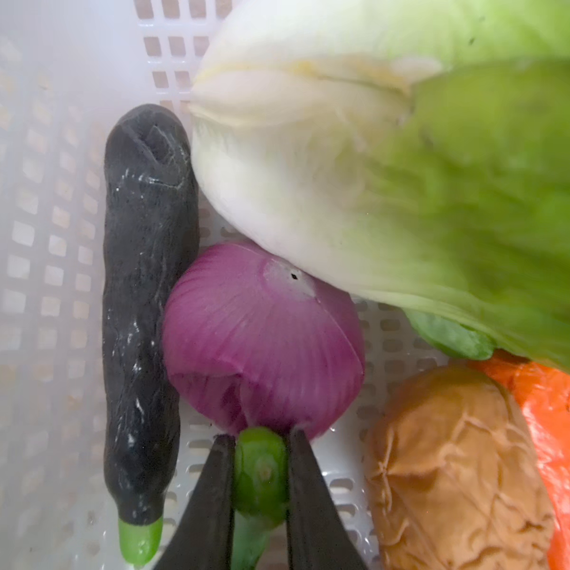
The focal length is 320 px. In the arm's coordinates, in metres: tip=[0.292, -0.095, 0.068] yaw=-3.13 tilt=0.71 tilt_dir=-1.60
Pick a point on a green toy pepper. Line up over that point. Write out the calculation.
Green toy pepper: pixel (258, 474)
Spot straight below the gripper: (253, 455)
Gap right in the picture ≈ 0.001 m
Gap up in the picture ≈ 0.001 m
Picture right, in the arm's axes = (cos(yaw), sin(yaw)) = (cos(-3.13), sin(-3.13)) = (-1.000, -0.012)
Picture up, in the arm's axes = (-sin(yaw), cos(yaw)) = (0.012, -1.000)
Move = gap right × picture right + gap up × picture up = 0.001 × (-1.000, -0.012) + 0.001 × (0.012, -1.000) = (-0.001, -0.001) m
Goal = tip + move = (0.292, -0.095) + (-0.001, -0.001) = (0.291, -0.096) m
Length of the move = √((-0.001)² + (-0.001)²) = 0.001 m
Lined up before the move (within 0.02 m)? 0.001 < 0.02, so yes
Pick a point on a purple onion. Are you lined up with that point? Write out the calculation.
Purple onion: pixel (264, 340)
Spot straight below the gripper: (253, 455)
Gap right in the picture ≈ 0.003 m
Gap up in the picture ≈ 0.031 m
Picture right, in the arm's axes = (cos(yaw), sin(yaw)) = (cos(-3.13), sin(-3.13)) = (-1.000, -0.012)
Picture up, in the arm's axes = (-sin(yaw), cos(yaw)) = (0.012, -1.000)
Move = gap right × picture right + gap up × picture up = 0.003 × (-1.000, -0.012) + 0.031 × (0.012, -1.000) = (-0.003, -0.031) m
Goal = tip + move = (0.292, -0.095) + (-0.003, -0.031) = (0.289, -0.126) m
Length of the move = √((-0.003)² + (-0.031)²) = 0.031 m
Lined up (within 0.02 m)? 0.031 ≥ 0.02, so no
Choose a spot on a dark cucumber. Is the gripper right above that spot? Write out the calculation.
Dark cucumber: pixel (145, 296)
Spot straight below the gripper: (253, 455)
Gap right in the picture ≈ -0.039 m
Gap up in the picture ≈ 0.046 m
Picture right, in the arm's axes = (cos(yaw), sin(yaw)) = (cos(-3.13), sin(-3.13)) = (-1.000, -0.012)
Picture up, in the arm's axes = (-sin(yaw), cos(yaw)) = (0.012, -1.000)
Move = gap right × picture right + gap up × picture up = -0.039 × (-1.000, -0.012) + 0.046 × (0.012, -1.000) = (0.040, -0.046) m
Goal = tip + move = (0.292, -0.095) + (0.040, -0.046) = (0.332, -0.141) m
Length of the move = √(0.040² + (-0.046)²) = 0.061 m
Lined up (within 0.02 m)? 0.061 ≥ 0.02, so no
